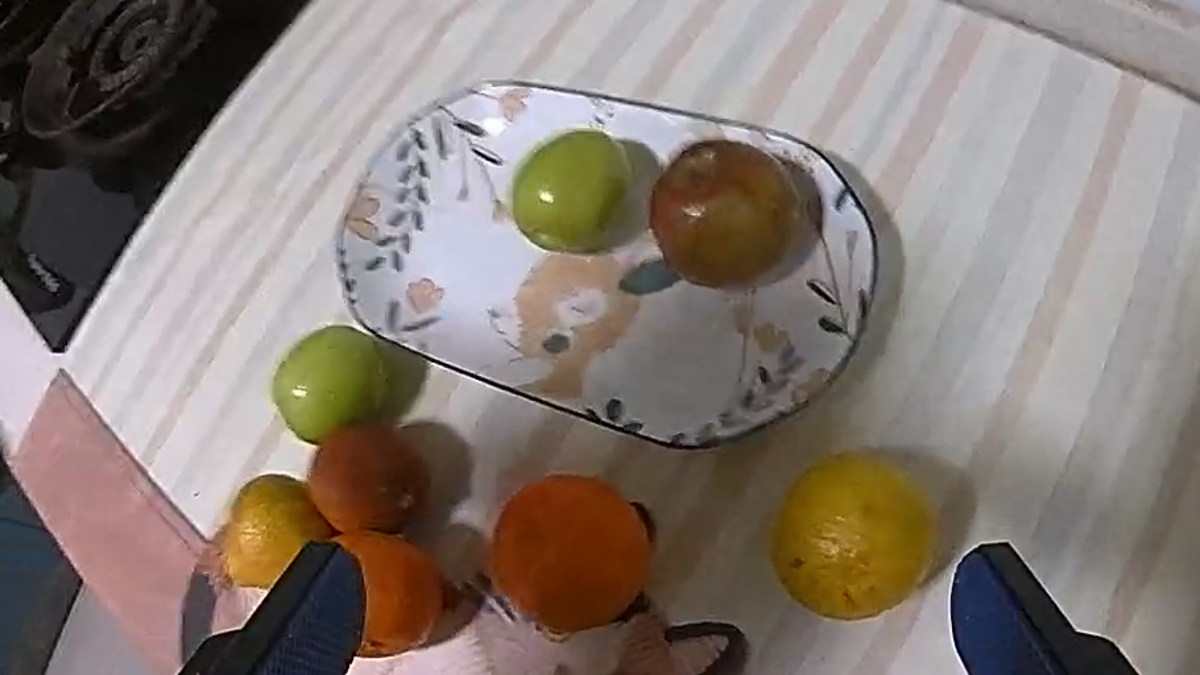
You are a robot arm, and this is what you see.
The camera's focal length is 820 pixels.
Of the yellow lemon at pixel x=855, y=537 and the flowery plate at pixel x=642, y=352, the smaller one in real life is the yellow lemon.
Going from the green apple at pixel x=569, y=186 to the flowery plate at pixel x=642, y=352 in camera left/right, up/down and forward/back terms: 3.3 cm right, 7.4 cm down and 1.0 cm forward.
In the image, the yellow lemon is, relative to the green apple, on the right.
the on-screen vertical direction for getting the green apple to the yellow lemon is down
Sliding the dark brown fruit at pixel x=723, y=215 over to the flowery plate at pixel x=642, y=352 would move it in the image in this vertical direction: down.
